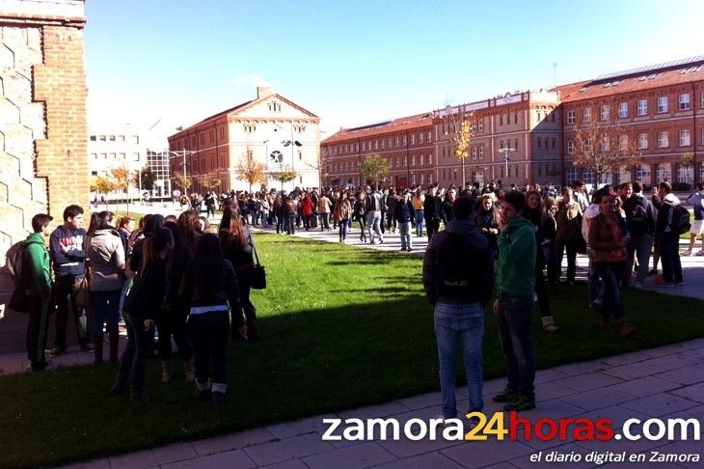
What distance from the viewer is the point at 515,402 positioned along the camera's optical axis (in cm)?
581

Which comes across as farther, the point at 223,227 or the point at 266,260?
the point at 266,260

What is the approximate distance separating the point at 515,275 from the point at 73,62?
6938 mm

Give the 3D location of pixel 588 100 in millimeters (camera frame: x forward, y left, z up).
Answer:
(75625, -26167, 14762)

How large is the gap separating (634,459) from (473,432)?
1.16 m

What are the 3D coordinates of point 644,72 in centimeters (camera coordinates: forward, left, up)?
(7375, -3155, 1741)

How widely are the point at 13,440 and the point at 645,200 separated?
10.4 meters

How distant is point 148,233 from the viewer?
6949mm

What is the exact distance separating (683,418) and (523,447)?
57.4 inches

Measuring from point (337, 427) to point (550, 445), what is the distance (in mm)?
1666

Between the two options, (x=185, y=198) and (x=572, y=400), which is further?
(x=185, y=198)

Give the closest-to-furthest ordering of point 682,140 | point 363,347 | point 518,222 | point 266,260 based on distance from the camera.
point 518,222, point 363,347, point 266,260, point 682,140

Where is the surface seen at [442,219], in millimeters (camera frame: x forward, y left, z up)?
(19219, -2533, 420)

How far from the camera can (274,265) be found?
53.6 feet

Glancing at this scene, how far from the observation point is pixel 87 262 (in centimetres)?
811

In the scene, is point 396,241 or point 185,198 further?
point 185,198

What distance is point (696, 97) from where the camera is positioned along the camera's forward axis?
64938 millimetres

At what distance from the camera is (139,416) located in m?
5.87

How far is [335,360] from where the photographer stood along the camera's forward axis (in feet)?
24.6

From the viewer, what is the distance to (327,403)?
238 inches

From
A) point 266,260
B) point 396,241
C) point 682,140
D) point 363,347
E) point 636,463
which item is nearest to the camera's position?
point 636,463

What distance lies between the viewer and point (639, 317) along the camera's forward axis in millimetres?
9305

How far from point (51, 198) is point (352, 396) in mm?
5539
